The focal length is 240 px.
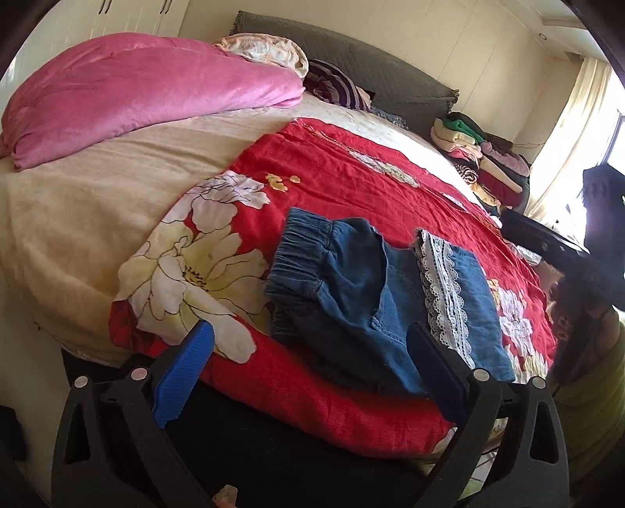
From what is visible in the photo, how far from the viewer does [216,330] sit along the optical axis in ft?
0.463

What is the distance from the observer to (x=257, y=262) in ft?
0.694

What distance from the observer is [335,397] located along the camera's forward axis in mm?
156

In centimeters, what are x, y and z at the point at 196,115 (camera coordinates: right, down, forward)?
(-27.4, -34.1, 45.5)

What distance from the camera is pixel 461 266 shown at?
0.299 m

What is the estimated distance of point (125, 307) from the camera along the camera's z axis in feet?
0.430

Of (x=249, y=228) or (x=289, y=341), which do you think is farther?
(x=249, y=228)

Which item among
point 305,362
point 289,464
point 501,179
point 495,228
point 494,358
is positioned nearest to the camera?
point 289,464

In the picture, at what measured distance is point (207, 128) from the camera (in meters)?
0.422

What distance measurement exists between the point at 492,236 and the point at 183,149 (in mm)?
765

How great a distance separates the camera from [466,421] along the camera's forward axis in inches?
1.75

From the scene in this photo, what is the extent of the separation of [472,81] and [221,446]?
2.884 meters

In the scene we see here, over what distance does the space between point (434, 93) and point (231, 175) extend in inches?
86.66

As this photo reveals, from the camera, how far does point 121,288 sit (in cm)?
13.4

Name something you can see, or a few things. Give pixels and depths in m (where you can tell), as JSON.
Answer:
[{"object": "grey headboard", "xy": [370, 50]}, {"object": "red floral bedspread", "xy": [351, 188], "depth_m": 0.387}, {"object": "white lace band", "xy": [443, 292]}, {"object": "pink duvet", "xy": [136, 94], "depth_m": 0.284}]

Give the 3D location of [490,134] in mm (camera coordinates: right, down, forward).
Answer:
(1553, -1067, 1438)

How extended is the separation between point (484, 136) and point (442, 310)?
2044 millimetres
